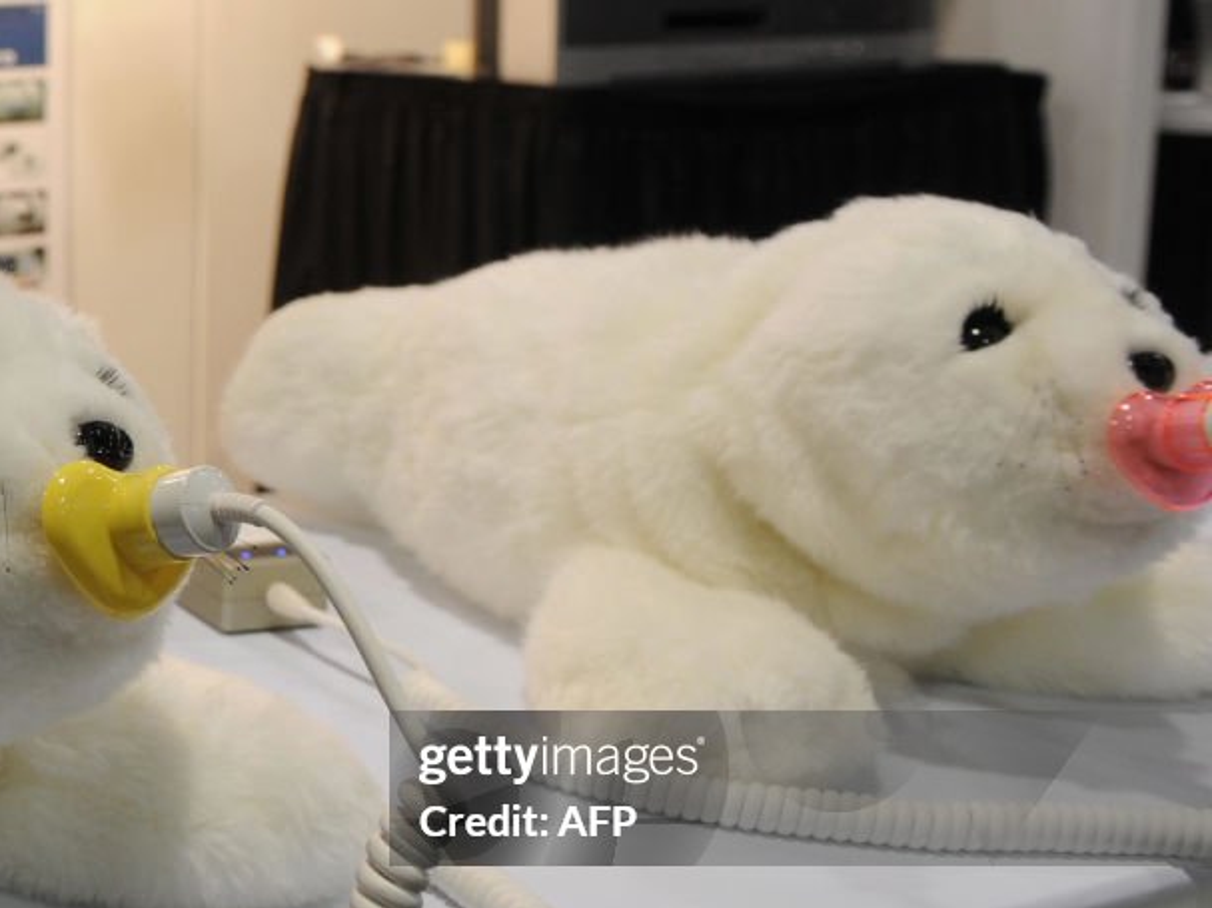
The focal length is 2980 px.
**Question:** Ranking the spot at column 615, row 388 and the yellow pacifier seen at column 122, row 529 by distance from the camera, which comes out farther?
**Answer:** the spot at column 615, row 388

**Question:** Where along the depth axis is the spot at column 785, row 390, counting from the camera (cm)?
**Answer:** roughly 128.0 centimeters

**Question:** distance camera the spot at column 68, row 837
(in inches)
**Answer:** roughly 44.9 inches

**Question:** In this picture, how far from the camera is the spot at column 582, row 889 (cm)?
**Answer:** roughly 116.6 centimeters

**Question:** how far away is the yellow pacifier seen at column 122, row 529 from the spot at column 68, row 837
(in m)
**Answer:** roughly 0.167 meters

